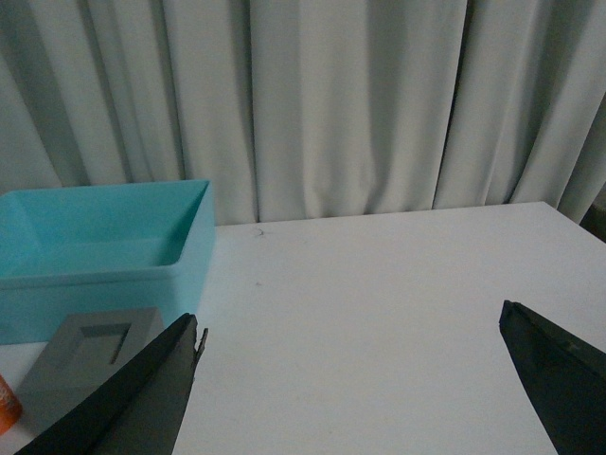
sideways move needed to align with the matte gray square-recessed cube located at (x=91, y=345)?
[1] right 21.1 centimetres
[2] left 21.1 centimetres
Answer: [2]
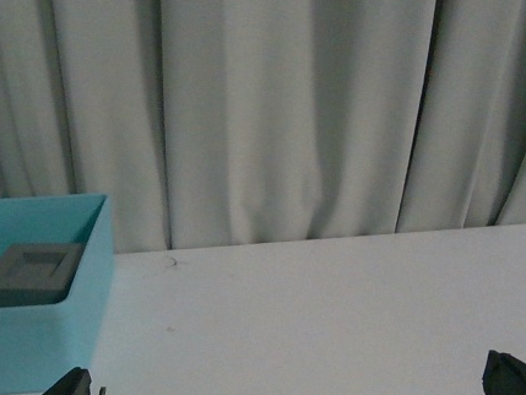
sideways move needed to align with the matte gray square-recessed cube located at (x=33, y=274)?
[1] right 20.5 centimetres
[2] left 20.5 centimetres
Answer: [2]
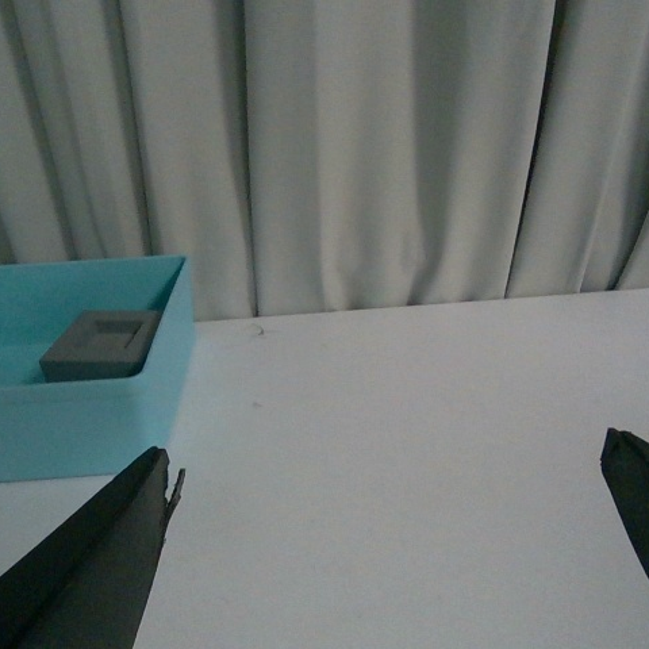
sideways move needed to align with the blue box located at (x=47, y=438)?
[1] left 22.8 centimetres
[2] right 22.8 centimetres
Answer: [1]
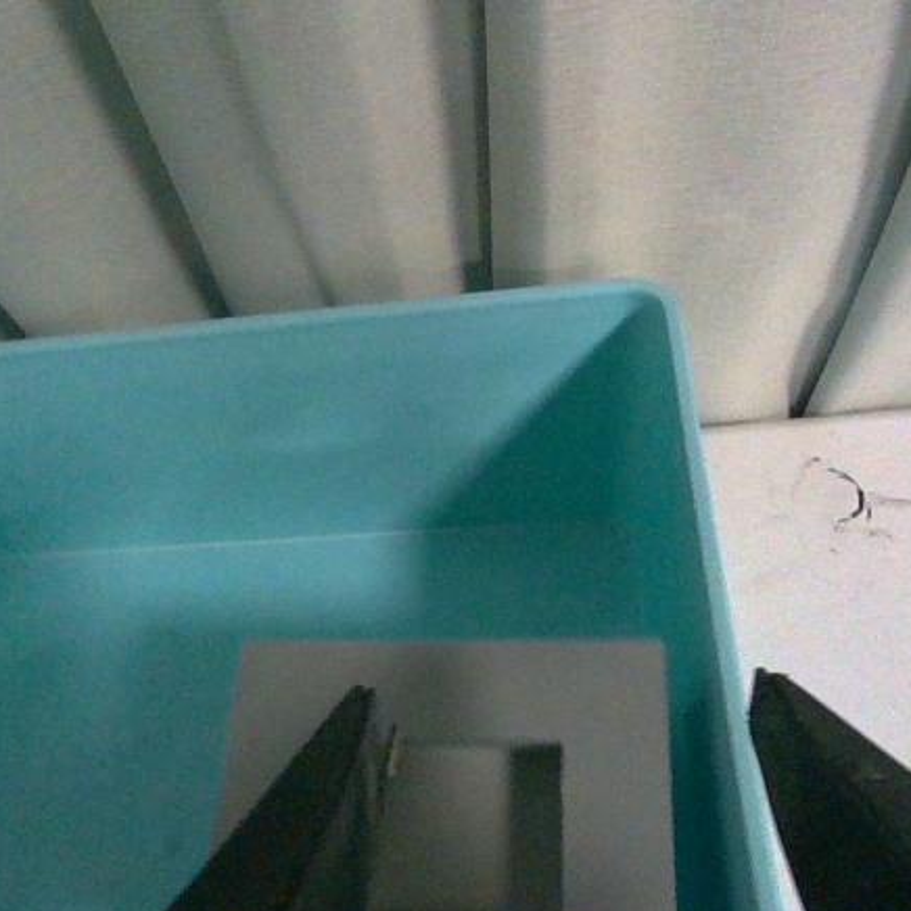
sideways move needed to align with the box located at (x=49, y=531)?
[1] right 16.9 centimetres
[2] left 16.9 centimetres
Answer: [2]
